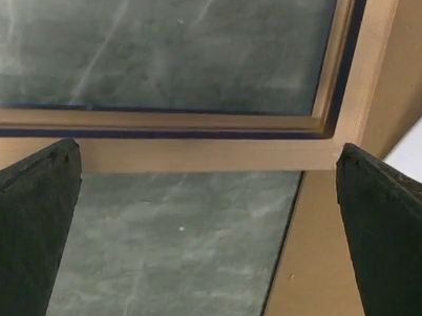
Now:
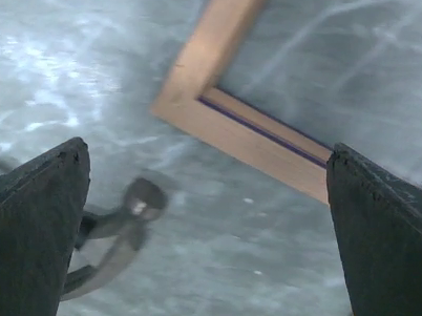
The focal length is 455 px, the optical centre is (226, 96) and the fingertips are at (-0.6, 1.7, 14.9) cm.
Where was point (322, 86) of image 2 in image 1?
[183, 21]
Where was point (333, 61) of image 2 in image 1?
out of view
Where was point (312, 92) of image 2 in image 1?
[175, 31]
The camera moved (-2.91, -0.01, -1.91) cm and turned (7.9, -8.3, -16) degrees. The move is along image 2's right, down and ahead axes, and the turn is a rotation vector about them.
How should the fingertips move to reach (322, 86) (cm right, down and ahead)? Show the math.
Same point in image 1: (183, 21)
Lens distortion: small
Corrected for the turn = (183, 21) rotated by (-7.9, 8.3, 16) degrees = (262, 84)
Disparity in x = 262 - 322 = -60 px
Pixels from centre = 262 - 226 = 36 px
Depth = (focal length * move right - pixels from centre * move ahead) / disparity = (455 * (-2.91) - 36 * (-1.91)) / (-60) = (-1324.05 - (-68.76)) / (-60) = -1255.29 / (-60) = 20.9 cm
Right of the camera = (x - centre x) * depth / focal length = (322 - 226) * 20.9 / 455 = 4.4 cm
Down from the camera = (y - centre y) * depth / focal length = (86 - 96) * 20.9 / 455 = -0.5 cm
Offset = (right, down, depth) - fingertips = (4.4, -0.5, 20.9) - (-0.6, 1.7, 14.9) = (5.0, -2.2, 6.0) cm
Would the fingertips close on that exact spot? no
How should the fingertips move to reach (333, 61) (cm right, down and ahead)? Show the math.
Same point in image 1: out of view, so can't triangulate
Depth by eye ~ 20.9 cm
Right of the camera = (x - centre x) * depth / focal length = (333 - 226) * 20.9 / 455 = 4.9 cm
Down from the camera = (y - centre y) * depth / focal length = (61 - 96) * 20.9 / 455 = -1.6 cm
Offset = (right, down, depth) - fingertips = (4.9, -1.6, 20.9) - (-0.6, 1.7, 14.9) = (5.5, -3.3, 6.0) cm
Would the fingertips close on that exact spot? no
